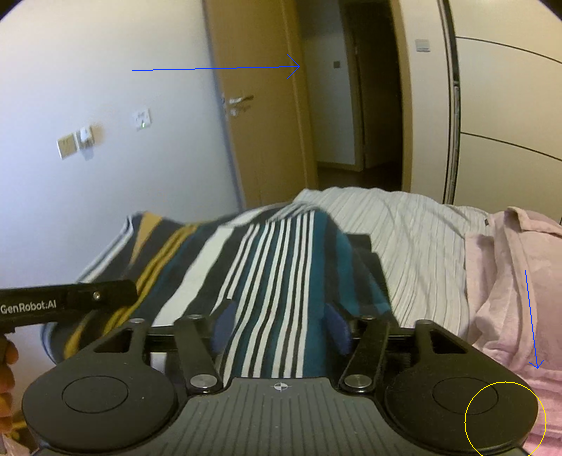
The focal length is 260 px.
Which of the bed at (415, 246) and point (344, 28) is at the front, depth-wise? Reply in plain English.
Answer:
It's the bed at (415, 246).
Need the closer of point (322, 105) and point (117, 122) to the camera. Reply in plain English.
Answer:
Point (117, 122) is in front.
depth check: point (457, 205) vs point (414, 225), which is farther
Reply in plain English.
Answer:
Point (457, 205).
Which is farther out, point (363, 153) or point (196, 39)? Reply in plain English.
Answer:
Point (363, 153), I'd say.
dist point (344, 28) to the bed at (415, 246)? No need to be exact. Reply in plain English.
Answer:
Close to 2.9 m.
